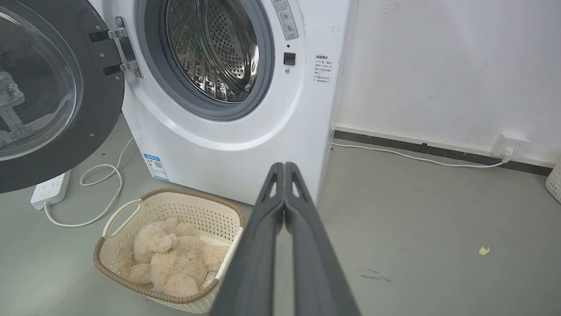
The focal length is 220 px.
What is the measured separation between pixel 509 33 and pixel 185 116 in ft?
3.352

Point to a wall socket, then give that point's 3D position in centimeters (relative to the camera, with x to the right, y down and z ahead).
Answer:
(510, 145), at (87.5, -4.7, 79.2)

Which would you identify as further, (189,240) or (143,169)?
(143,169)

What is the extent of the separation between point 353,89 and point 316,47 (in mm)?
597

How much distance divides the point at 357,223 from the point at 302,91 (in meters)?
0.473

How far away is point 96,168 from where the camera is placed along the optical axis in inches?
34.70

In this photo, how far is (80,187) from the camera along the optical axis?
793 millimetres

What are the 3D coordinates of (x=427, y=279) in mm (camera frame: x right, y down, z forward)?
(378, 312, 548)

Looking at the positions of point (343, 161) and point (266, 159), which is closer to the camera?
point (266, 159)

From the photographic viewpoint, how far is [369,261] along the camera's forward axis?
1.926 ft

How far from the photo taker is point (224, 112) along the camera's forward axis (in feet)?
1.753

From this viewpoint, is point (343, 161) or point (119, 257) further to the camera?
point (343, 161)

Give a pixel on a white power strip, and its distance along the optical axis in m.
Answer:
(50, 191), 0.740 m

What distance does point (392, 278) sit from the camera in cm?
55.2

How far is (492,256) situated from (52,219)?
4.420 ft

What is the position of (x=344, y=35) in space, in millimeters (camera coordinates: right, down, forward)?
(104, -197, 344)

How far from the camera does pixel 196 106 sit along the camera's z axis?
1.838ft

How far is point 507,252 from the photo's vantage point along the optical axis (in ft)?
1.941

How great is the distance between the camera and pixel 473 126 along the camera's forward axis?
0.830 m
